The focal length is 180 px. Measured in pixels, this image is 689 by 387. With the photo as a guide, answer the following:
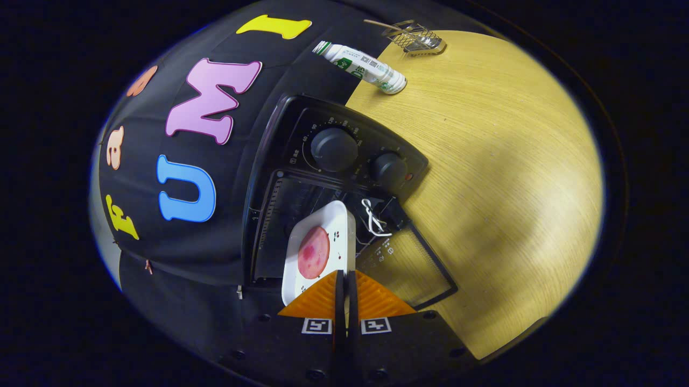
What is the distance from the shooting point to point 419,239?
202mm

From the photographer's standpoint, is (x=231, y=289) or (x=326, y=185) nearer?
(x=326, y=185)

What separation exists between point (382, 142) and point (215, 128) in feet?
2.095

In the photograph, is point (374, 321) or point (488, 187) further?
point (488, 187)

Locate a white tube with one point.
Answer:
(365, 67)

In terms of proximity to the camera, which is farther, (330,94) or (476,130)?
(330,94)

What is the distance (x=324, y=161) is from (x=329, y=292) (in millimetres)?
109

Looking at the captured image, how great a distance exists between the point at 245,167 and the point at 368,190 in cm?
58.6

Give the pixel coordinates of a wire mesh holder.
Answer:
(417, 38)

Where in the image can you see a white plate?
(336,220)

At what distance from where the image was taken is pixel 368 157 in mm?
155

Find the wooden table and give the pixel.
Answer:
(511, 177)

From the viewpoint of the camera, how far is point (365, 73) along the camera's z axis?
0.244 m

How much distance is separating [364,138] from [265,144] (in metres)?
0.081

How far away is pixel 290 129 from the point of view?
0.113 metres

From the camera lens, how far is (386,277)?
232mm

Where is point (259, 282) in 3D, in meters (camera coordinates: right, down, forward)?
(-0.155, 0.165, 0.247)

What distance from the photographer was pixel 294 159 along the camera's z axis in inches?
5.14

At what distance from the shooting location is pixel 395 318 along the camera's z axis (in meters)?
0.063

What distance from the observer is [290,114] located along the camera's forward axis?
0.106 meters

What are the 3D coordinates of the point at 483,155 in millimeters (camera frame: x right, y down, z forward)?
(153, -60, 152)

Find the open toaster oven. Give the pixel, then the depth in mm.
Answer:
(269, 161), 123 mm
